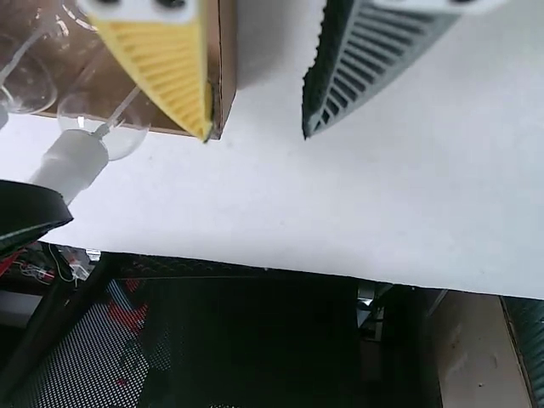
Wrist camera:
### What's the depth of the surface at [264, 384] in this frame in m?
0.498 m

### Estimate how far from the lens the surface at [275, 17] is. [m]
0.226 m

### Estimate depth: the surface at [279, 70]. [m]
0.250 m

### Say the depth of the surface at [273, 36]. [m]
0.236 m

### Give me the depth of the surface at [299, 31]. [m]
0.231 m

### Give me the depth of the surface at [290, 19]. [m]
0.226 m

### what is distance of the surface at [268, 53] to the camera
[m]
0.244 m

